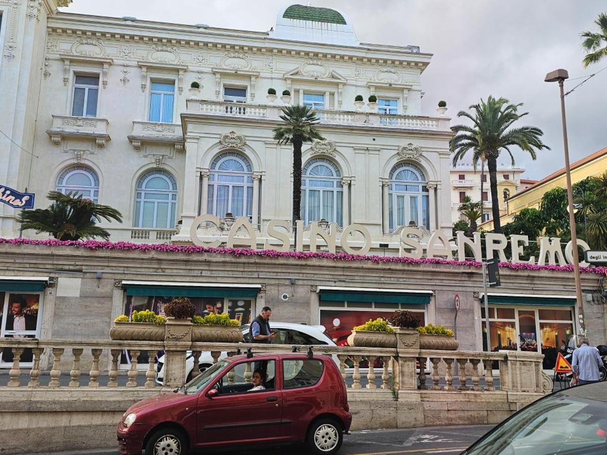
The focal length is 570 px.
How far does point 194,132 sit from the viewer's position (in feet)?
99.5

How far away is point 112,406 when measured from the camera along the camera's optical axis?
10140 millimetres

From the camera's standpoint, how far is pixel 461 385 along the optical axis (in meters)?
12.5

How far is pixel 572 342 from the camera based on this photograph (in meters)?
19.5

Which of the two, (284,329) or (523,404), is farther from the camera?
(284,329)

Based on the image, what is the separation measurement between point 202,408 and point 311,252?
13522 mm

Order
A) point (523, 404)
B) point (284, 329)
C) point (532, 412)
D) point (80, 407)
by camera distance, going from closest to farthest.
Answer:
point (532, 412) < point (80, 407) < point (523, 404) < point (284, 329)

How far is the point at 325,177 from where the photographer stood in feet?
104

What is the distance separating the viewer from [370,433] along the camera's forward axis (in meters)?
10.8

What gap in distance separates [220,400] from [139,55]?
3012 centimetres

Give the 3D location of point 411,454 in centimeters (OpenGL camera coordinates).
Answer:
(167, -349, -868)

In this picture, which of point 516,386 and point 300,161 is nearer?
point 516,386

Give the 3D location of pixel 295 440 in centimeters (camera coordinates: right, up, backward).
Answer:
(-11, -319, -856)

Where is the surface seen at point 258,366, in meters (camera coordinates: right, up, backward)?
(-0.68, -2.11, -8.72)

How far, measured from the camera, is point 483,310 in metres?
22.8

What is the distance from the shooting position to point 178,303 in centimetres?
1108

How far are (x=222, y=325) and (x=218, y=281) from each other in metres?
8.68

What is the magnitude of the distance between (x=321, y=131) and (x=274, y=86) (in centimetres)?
582

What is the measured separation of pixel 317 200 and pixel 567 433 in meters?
28.3

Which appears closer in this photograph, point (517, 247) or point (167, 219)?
point (517, 247)

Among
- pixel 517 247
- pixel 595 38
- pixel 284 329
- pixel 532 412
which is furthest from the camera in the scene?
pixel 595 38

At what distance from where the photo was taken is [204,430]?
812 cm

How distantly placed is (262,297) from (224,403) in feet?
41.2
